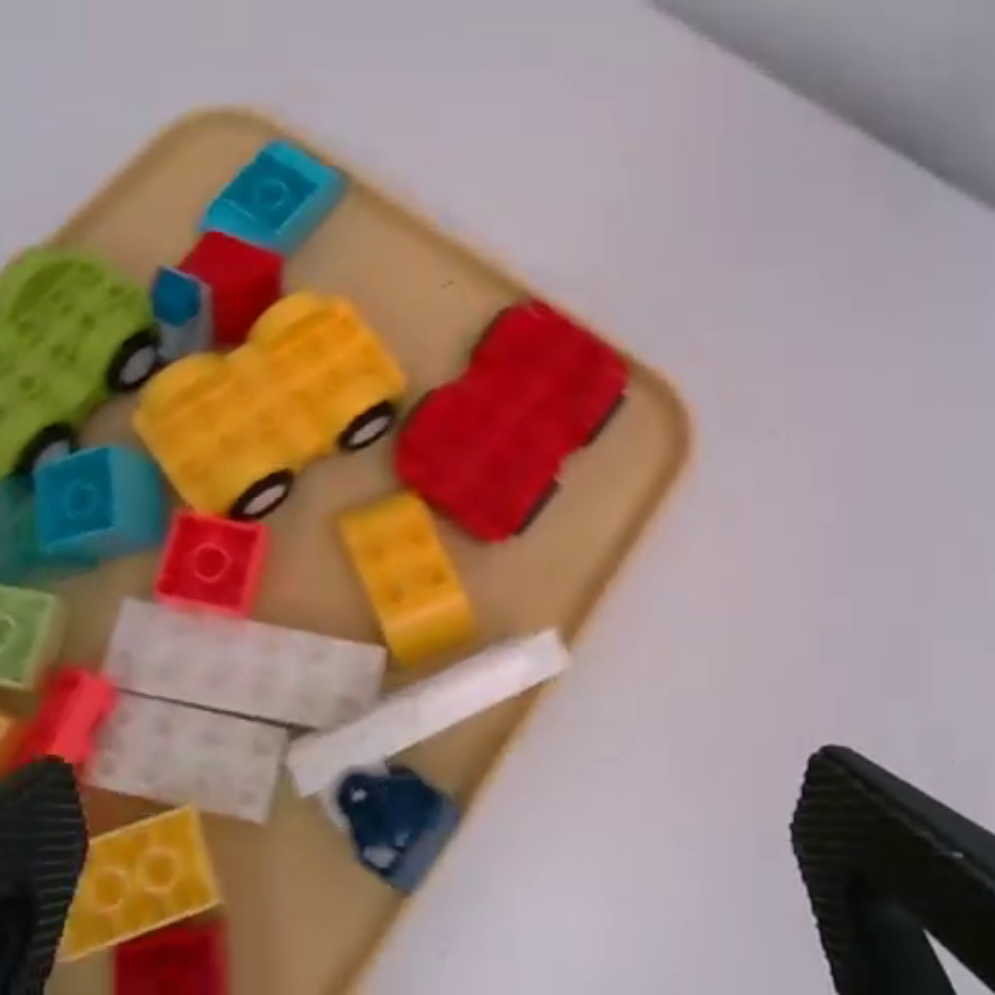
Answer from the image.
If the slim white bar and the bright blue brick seen at column 270, row 197 were both pushed leftward across the camera's view, which of the bright blue brick seen at column 270, row 197 or the slim white bar would be in the lead?
(1) the bright blue brick
(2) the slim white bar
(1)

If a banner gradually covered the image from the bottom up, which of the slim white bar or the bright blue brick seen at column 270, row 197 would be hidden first?
(1) the slim white bar
(2) the bright blue brick
(1)

Suppose the frame were flipped horizontally; would the slim white bar then be rightward of the bright blue brick seen at column 270, row 197?
(1) no
(2) yes
(1)

